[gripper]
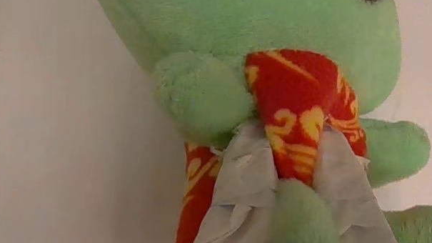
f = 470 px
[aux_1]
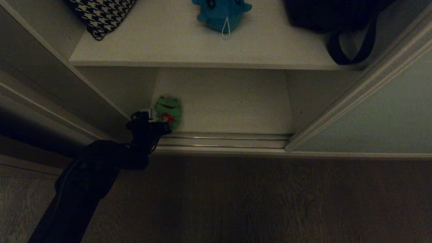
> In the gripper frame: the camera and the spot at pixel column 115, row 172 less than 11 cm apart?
no
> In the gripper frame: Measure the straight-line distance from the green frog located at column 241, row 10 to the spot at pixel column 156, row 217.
7.9 cm
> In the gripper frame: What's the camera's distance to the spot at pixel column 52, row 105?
17.7 cm
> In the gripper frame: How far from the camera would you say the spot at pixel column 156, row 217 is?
16.8 cm
